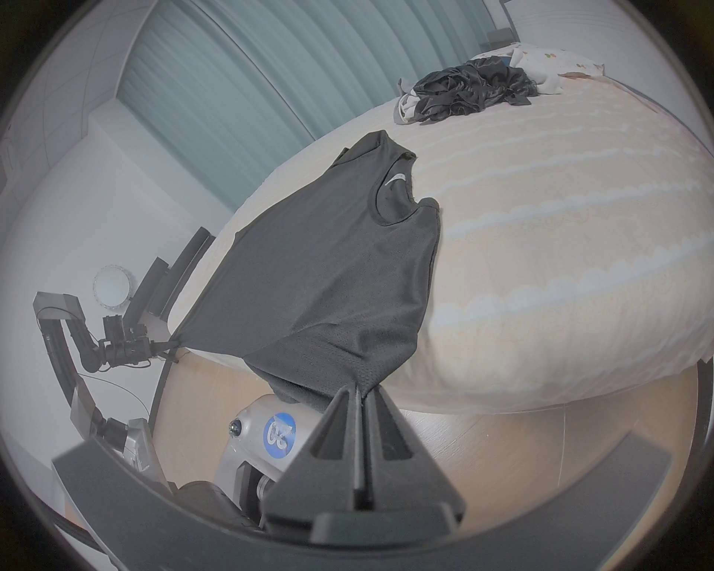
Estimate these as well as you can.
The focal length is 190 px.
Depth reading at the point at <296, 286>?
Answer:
23.2 cm
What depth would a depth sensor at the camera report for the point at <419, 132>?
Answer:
33.3 cm
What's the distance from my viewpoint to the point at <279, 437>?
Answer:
30.7 cm
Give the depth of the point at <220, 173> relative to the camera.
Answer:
178.0 cm
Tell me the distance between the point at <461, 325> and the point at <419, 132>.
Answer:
41.6 cm
